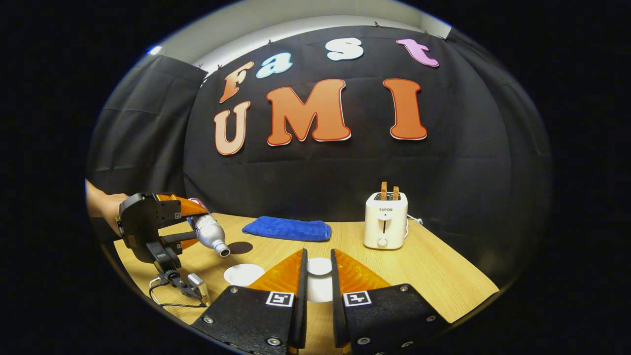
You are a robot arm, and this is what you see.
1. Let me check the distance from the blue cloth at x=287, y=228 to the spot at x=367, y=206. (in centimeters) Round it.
around 33cm
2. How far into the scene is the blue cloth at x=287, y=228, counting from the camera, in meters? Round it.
around 0.58m
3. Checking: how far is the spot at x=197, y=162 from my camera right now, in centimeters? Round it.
around 85cm
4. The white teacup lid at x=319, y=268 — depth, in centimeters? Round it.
around 11cm
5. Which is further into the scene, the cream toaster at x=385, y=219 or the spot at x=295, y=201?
the spot at x=295, y=201
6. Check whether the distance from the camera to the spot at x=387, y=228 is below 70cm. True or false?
true
